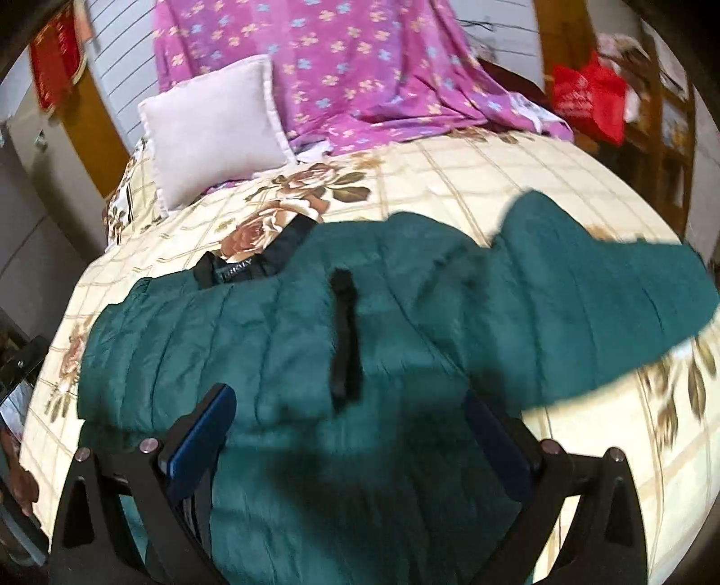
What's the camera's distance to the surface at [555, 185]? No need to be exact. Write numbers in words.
thirty centimetres
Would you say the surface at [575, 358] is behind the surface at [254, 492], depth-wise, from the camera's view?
nope
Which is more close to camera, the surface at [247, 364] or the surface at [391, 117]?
the surface at [247, 364]
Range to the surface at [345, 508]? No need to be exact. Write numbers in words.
twelve centimetres
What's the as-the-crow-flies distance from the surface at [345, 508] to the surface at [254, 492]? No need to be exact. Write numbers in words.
six centimetres
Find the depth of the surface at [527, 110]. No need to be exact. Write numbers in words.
fifty-one centimetres
